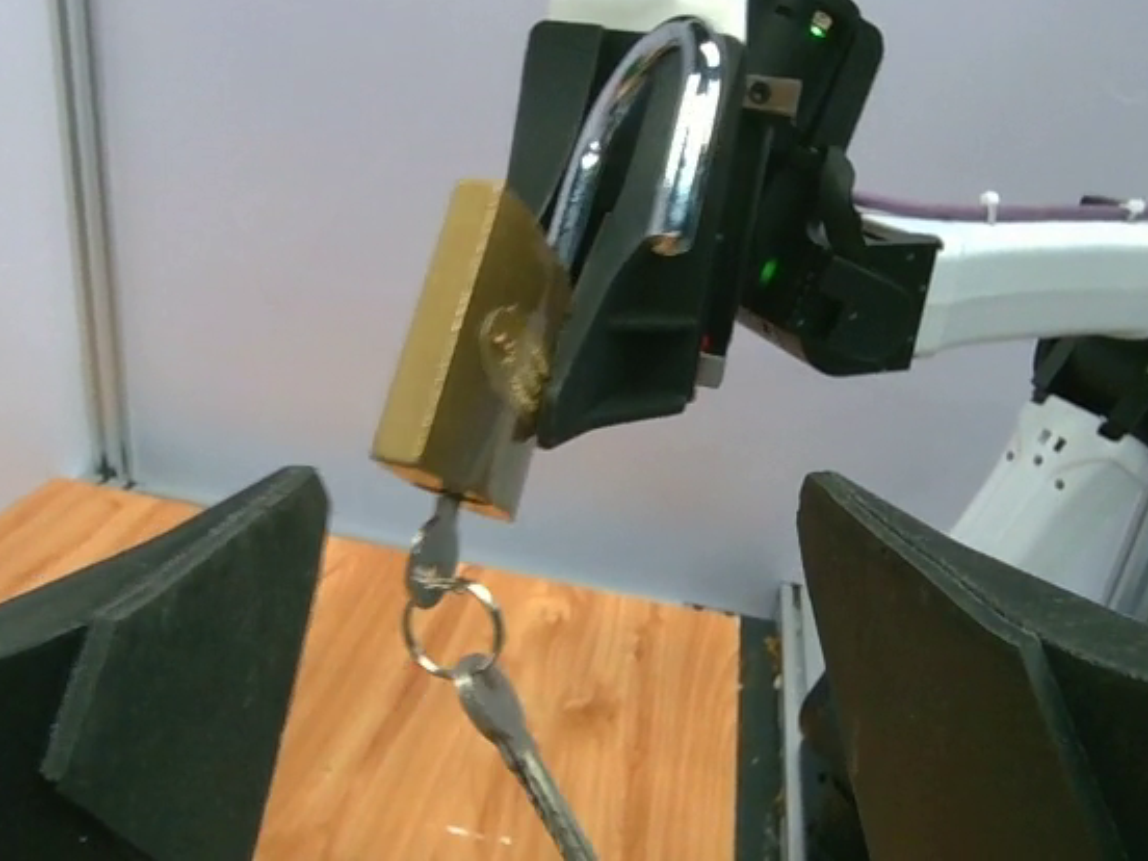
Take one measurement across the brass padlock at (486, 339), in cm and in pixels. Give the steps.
Actual size ≈ 5.3 cm
Opposite edges: (439, 494), (526, 209)
Size in pixels = √((526 − 439)² + (494 − 209)²) = 298 px
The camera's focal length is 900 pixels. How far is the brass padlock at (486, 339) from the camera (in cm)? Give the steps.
Distance = focal length × actual size / size in pixels = 900 × 5.3 / 298 = 16.0 cm
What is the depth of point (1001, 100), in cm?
71.1
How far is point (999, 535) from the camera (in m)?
0.51
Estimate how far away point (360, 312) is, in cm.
87.1
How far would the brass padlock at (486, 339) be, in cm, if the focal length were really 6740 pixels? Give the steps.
Distance = focal length × actual size / size in pixels = 6740 × 5.3 / 298 = 119.9 cm
